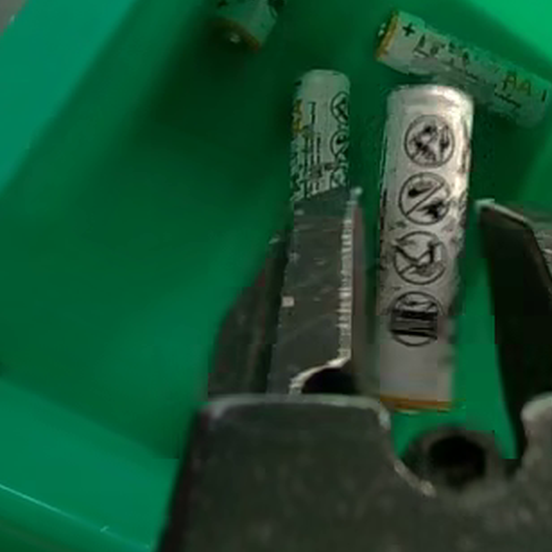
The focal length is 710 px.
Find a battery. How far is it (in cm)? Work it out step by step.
Position in the image: (422, 241)
Endpoints: (408, 410), (431, 83)
Size in pixels = √((431 − 408)² + (410 − 83)²) = 328 px
Actual size ≈ 5.6 cm
Distance = focal length × actual size ÷ size in pixels = 710 × 5.6 ÷ 328 = 12.1 cm
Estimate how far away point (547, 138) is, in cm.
20.2
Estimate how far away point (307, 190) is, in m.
0.167
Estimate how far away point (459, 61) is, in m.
0.190
